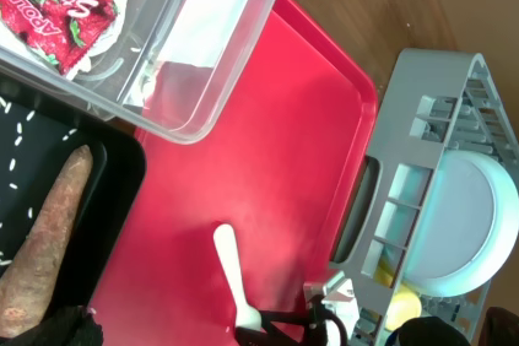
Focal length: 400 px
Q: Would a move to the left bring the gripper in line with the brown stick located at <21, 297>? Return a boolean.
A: true
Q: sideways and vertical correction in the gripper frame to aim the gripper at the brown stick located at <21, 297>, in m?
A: left by 0.161 metres, down by 0.092 metres
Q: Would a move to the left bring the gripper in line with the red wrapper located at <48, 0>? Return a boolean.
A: true
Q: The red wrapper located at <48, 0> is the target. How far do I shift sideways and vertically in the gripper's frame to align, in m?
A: left by 0.132 metres, up by 0.069 metres
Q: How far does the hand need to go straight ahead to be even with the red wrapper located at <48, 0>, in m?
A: ~0.166 metres
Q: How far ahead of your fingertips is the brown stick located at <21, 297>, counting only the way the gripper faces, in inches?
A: ~4.4 inches
